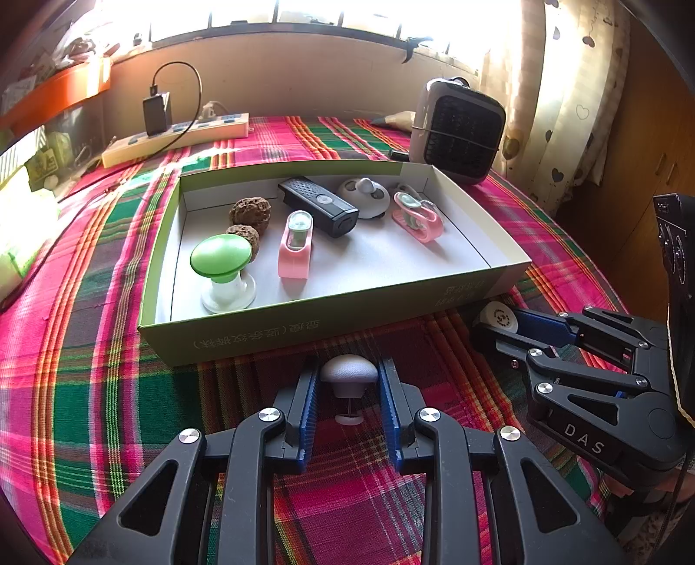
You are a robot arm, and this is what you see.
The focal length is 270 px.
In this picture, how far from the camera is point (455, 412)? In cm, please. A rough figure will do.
about 12 centimeters
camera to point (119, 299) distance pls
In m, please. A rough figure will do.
about 0.13 meters
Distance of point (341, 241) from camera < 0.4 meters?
yes
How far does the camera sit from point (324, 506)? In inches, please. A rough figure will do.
about 3 inches
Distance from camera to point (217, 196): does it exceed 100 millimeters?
yes
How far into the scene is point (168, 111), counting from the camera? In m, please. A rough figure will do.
about 0.27 meters
